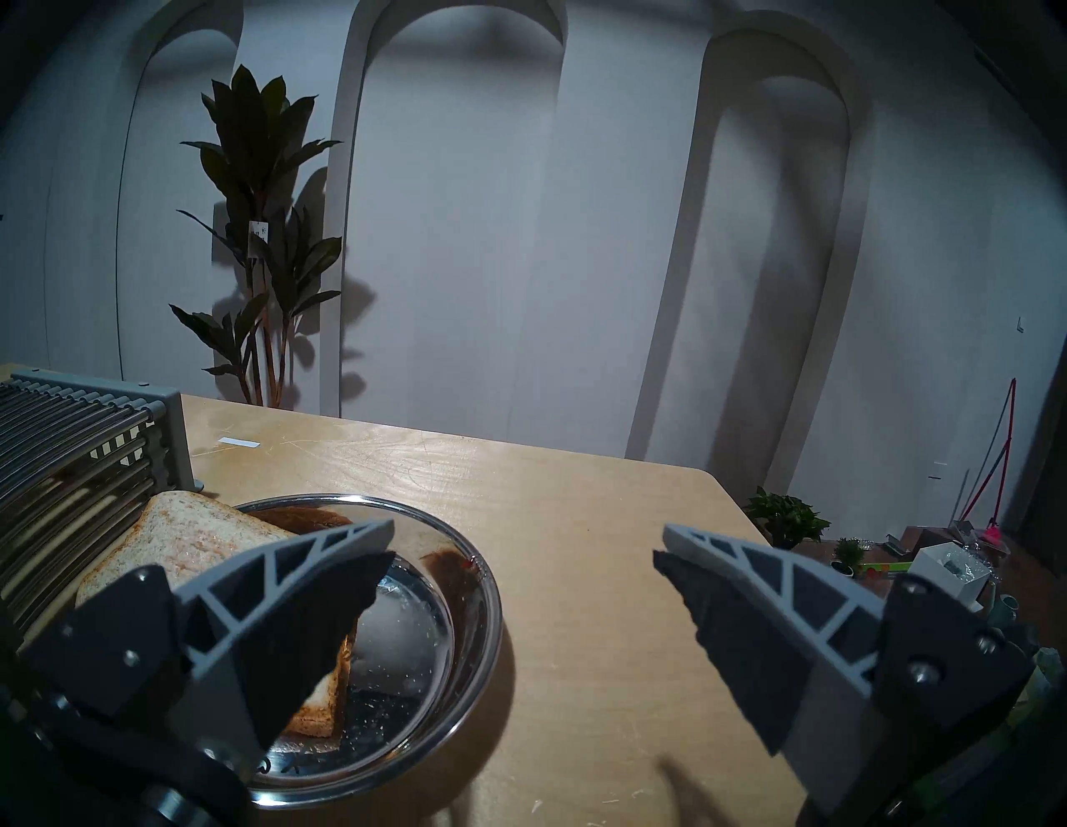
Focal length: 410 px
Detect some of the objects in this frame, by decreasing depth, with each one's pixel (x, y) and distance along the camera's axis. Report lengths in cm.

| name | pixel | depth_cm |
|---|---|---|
| tall green potted plant | [788, 521] | 149.5 |
| tall green potted plant | [256, 153] | 113.2 |
| round metal bowl | [427, 648] | 20.9 |
| bread slice | [187, 534] | 19.2 |

